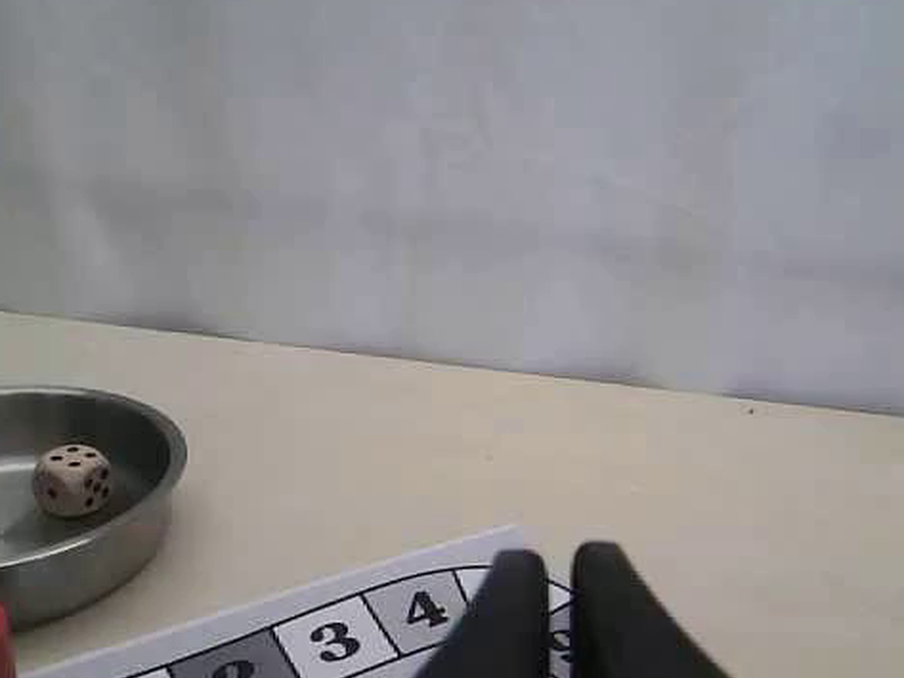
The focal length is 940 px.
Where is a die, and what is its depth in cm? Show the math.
Pixel: (73, 478)
Edge pixels: (72, 444), (72, 518)
Size in the image = 518 - 444 = 74 px
True size ≈ 4.1 cm
Distance from the camera = focal length · true size / size in the image = 940 · 4.1 / 74 = 52.1 cm
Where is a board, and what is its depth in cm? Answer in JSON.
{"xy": [199, 635], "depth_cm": 43.2}
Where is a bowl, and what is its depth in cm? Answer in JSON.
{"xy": [138, 526], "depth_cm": 44.4}
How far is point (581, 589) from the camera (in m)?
0.102
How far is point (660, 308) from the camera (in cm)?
69.6
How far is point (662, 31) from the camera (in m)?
0.584
